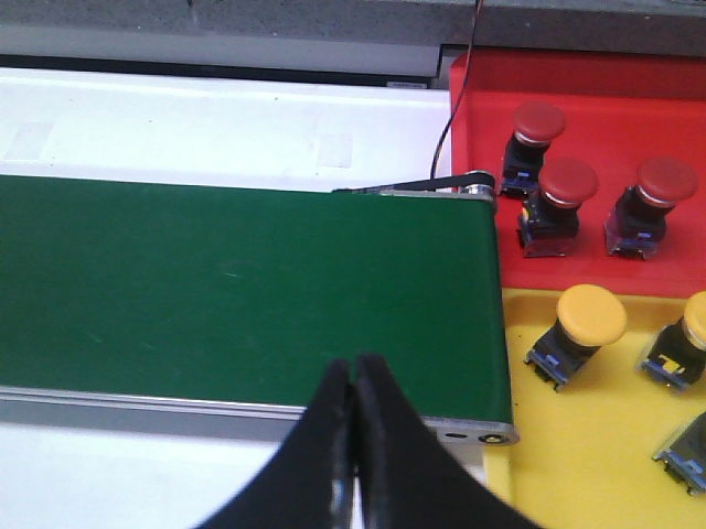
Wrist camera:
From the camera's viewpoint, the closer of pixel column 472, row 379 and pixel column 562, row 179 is pixel column 472, row 379.
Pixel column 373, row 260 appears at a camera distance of 0.339 meters.
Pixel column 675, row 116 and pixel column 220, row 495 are 0.494 meters apart.
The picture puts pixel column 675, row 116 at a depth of 0.501 meters.
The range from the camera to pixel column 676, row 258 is 0.413 meters.
